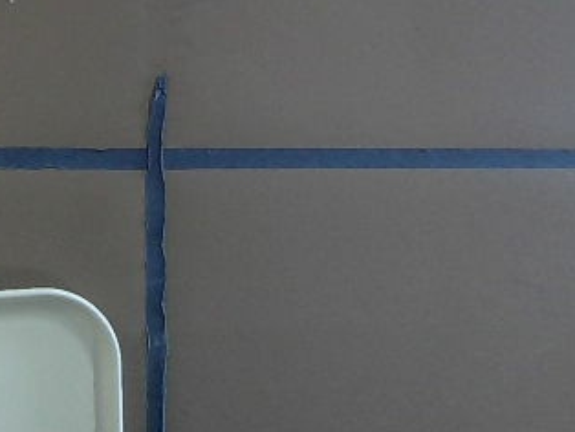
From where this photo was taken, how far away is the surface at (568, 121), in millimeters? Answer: The surface at (568, 121) sits about 468 mm away.
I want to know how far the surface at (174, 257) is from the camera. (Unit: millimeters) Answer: That's 396 mm.
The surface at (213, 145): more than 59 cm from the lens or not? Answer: No
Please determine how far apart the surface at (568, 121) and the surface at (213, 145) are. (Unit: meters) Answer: roughly 0.195 m
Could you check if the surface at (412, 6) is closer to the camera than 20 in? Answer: Yes
